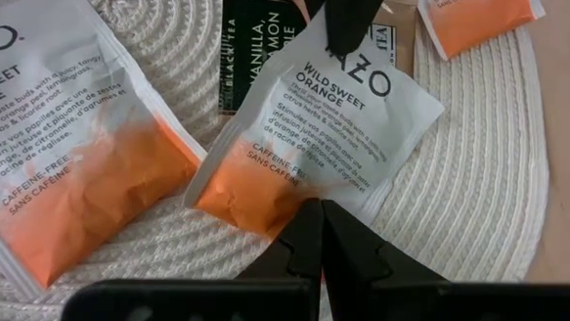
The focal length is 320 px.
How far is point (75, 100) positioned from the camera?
9.9cm

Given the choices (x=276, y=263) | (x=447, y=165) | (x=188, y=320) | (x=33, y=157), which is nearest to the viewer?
(x=188, y=320)

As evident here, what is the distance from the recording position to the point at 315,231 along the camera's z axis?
80mm

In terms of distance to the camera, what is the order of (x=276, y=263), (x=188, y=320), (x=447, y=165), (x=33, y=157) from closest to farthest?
1. (x=188, y=320)
2. (x=276, y=263)
3. (x=33, y=157)
4. (x=447, y=165)

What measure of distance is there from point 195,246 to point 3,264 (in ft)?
0.166

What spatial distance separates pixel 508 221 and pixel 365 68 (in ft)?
0.272

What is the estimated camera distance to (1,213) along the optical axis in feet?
0.298

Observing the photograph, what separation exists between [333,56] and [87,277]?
10.1 centimetres

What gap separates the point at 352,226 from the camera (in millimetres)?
83

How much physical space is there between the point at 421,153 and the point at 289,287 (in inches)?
3.97

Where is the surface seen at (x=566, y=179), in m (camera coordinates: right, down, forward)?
(0.120, 0.008, 0.129)

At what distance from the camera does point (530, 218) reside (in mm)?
122

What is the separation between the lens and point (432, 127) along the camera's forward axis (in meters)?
0.123

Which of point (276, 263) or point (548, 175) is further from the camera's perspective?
point (548, 175)

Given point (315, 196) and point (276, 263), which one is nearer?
point (276, 263)

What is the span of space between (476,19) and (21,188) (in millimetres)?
177

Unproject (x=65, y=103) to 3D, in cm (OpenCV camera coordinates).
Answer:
(-6.7, -1.7, 9.8)

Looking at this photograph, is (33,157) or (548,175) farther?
(548,175)

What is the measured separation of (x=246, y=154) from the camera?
0.320ft

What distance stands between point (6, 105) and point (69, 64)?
2.1cm

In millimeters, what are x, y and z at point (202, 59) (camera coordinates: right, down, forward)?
(-28, -34, 109)

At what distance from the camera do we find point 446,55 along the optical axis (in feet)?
0.416

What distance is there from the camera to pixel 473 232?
116 millimetres
